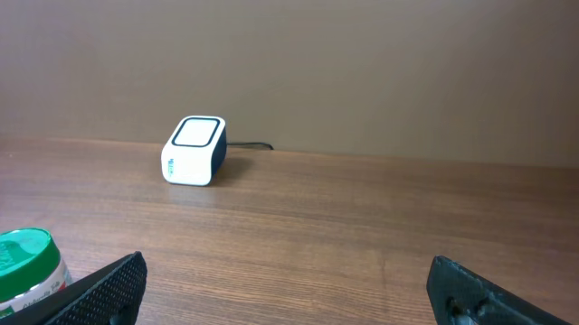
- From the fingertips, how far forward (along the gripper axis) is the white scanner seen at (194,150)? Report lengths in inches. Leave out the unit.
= 14.8
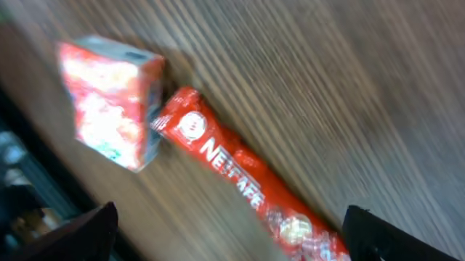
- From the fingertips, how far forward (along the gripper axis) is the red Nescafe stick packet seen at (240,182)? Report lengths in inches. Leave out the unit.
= 1.5
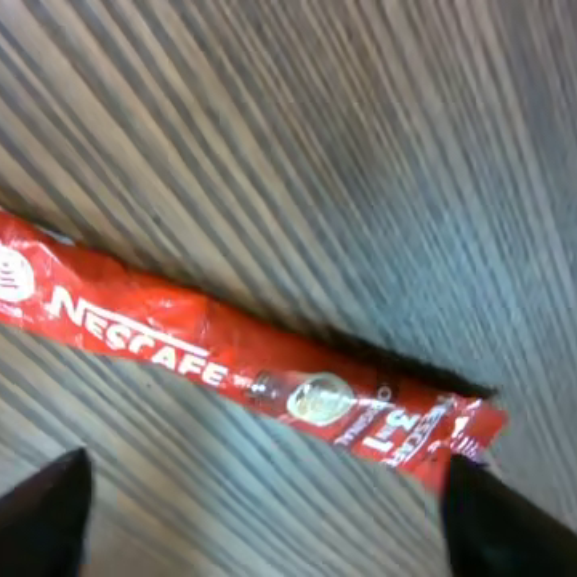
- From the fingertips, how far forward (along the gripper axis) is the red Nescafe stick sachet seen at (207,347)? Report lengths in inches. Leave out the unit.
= 1.7
